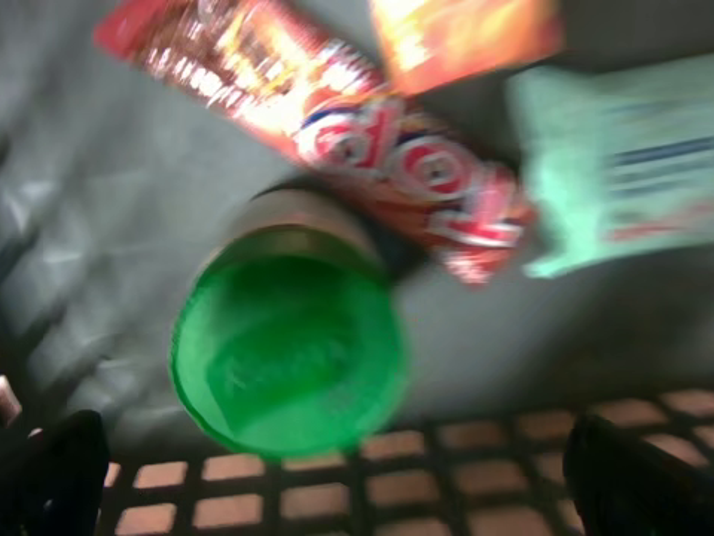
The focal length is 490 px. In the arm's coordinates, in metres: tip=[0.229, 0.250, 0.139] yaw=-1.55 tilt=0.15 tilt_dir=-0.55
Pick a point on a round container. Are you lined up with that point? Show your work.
Round container: at (290, 367)
Going straight down, the gripper lands at: (319, 361)
Error right in the image ≈ -0.007 m
Error up in the image ≈ -0.002 m
Image right, in the arm's axes = (cos(yaw), sin(yaw)) = (cos(-1.55), sin(-1.55)) = (0.021, -1.000)
Image up, in the arm's axes = (-sin(yaw), cos(yaw)) = (1.000, 0.021)
Move = error right × image right + error up × image up = -0.007 × (0.021, -1.000) + (-0.002) × (1.000, 0.021) = (-0.002, 0.007) m
Goal = tip + move = (0.229, 0.250) + (-0.002, 0.007) = (0.227, 0.257) m
Distance to move = √((-0.002)² + 0.007²) = 0.007 m
Lined up (within 0.02 m)? 0.007 < 0.02, so yes
